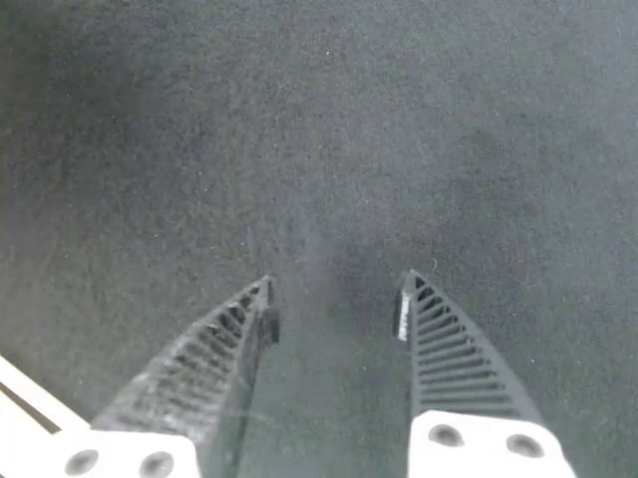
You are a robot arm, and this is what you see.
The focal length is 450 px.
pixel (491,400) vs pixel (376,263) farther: pixel (376,263)
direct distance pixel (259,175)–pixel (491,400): 0.130 m
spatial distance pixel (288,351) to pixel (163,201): 0.078 m
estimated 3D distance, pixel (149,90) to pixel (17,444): 0.143 m
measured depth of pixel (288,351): 0.178 m
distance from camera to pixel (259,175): 0.191 m
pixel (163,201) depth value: 0.184 m
